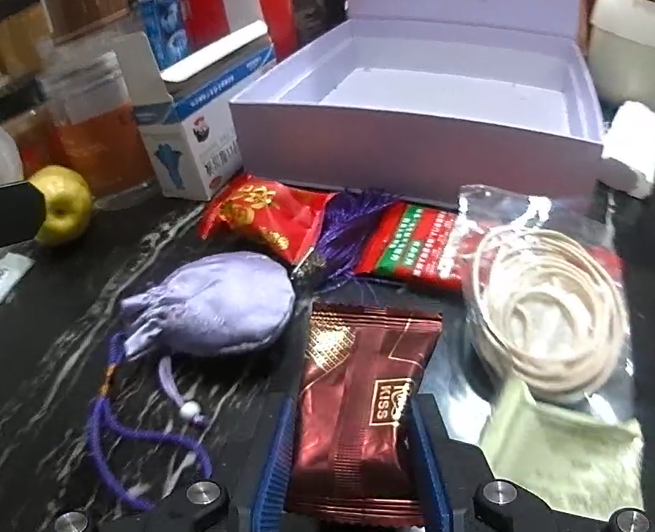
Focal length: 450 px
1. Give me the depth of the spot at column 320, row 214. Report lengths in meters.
The camera is 0.230 m from the spot at column 320, row 214.
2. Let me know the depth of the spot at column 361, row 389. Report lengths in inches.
It's 4.5 in away.
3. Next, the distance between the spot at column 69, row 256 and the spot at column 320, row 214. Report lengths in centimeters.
It comes to 17.3 cm.
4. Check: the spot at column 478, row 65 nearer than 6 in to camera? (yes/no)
no
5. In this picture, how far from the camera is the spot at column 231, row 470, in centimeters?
I'd say 8.3 cm.
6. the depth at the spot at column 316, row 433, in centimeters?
Close to 10.9 cm.
